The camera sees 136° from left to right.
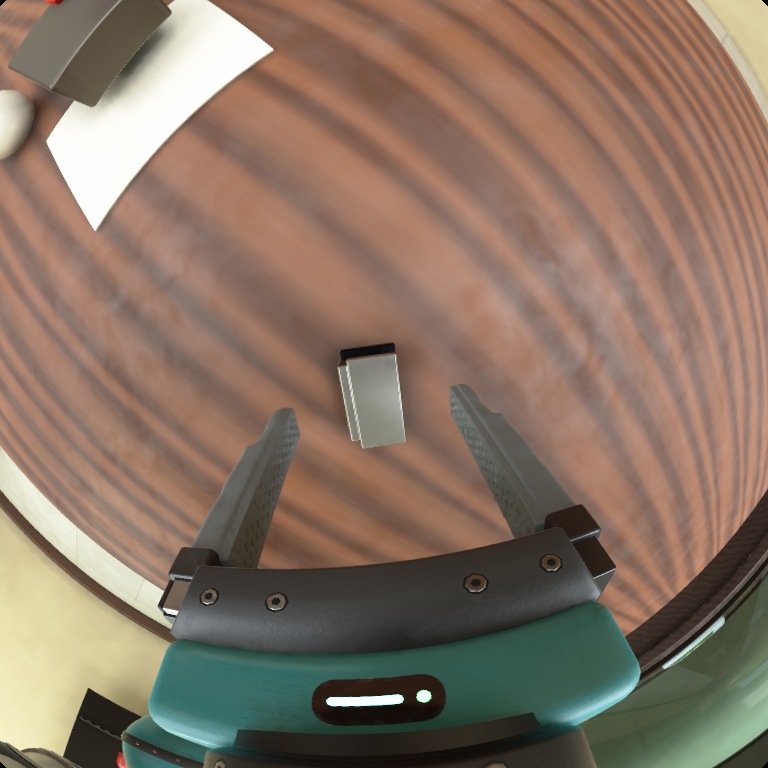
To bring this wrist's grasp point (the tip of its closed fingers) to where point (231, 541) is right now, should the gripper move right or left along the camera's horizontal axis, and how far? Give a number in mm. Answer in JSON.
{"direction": "left", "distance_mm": 37}

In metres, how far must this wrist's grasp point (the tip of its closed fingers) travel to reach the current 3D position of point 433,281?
0.087

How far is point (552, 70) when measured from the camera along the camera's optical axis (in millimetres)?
132

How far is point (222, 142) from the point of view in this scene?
5.80 inches

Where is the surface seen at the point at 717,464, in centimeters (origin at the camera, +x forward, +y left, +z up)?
(28.1, -48.4, -11.7)

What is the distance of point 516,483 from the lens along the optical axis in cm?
8.8

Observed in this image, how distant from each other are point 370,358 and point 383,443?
5.5 centimetres

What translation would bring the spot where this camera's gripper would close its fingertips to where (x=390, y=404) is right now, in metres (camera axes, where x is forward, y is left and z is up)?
(0.022, -0.010, 0.002)

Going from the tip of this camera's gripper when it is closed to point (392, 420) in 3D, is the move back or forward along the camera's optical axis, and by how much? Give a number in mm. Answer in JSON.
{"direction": "forward", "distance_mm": 26}

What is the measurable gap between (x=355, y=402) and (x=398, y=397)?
0.025 metres

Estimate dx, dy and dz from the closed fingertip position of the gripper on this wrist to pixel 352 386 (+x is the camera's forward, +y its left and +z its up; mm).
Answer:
(17, 12, 13)

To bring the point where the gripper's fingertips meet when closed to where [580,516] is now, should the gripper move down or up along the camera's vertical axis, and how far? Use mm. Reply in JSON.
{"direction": "down", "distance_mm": 20}

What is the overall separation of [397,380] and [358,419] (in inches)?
1.31

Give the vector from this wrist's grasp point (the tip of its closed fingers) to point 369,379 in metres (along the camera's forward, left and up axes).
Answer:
(0.016, 0.002, 0.017)

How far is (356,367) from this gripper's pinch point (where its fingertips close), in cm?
2.9

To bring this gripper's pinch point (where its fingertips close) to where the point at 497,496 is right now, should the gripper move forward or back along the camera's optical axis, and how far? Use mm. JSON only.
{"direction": "back", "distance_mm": 66}

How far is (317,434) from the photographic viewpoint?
0.221 meters

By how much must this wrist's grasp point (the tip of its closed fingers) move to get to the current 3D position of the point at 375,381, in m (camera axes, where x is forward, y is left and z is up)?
(0.017, -0.001, 0.016)

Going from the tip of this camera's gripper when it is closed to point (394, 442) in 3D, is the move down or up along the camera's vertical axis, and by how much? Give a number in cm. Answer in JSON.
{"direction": "down", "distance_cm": 2.2}

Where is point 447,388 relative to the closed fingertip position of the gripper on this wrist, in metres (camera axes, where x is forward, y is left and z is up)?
(0.046, -0.048, 0.011)
